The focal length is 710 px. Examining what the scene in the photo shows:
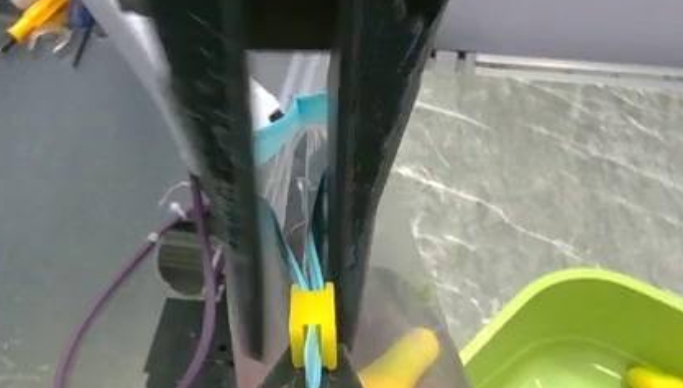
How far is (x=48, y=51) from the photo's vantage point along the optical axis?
764 millimetres

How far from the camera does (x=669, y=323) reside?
455 millimetres

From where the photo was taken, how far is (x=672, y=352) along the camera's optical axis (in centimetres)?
46.8

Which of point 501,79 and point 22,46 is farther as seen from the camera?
point 22,46

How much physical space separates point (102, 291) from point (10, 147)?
0.21 metres

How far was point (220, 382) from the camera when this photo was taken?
52.1cm

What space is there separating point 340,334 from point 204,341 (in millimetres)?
392

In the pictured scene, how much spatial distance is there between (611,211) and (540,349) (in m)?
0.15

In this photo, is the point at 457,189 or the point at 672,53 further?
the point at 672,53

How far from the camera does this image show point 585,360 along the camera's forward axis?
505 millimetres

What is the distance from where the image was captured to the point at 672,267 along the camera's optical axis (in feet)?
1.81

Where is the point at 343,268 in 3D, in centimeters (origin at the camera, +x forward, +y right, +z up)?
(14.9, 0.1, -1.6)

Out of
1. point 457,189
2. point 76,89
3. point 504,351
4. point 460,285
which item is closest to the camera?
point 504,351

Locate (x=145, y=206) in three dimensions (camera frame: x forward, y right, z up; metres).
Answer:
(0.629, -0.173, -0.012)

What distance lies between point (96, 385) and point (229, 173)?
1.472 ft

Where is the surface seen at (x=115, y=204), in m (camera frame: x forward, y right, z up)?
(0.633, -0.200, -0.010)

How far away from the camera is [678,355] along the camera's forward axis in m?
0.47

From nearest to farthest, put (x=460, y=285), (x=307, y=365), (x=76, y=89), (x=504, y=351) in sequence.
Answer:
(x=307, y=365) < (x=504, y=351) < (x=460, y=285) < (x=76, y=89)

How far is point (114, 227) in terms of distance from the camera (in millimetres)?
618

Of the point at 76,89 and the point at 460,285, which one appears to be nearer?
the point at 460,285

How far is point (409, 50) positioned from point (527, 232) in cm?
47.5

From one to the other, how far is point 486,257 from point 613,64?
10.54 inches

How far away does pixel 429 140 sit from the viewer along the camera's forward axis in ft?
2.14
